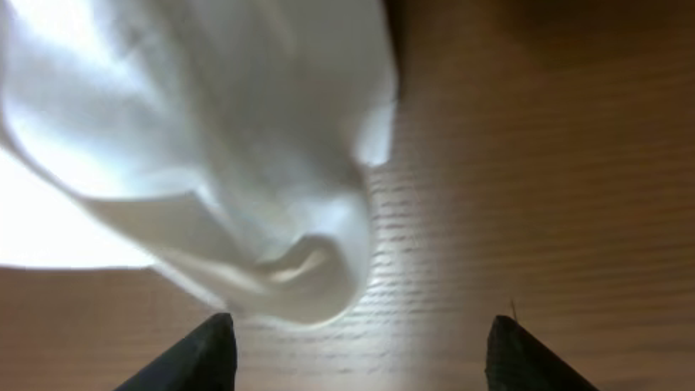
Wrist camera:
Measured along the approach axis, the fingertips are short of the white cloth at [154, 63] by 8.7 cm.
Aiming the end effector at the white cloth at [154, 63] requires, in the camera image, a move up.
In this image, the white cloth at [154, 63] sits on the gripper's left.
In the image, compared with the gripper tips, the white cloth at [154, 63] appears higher.
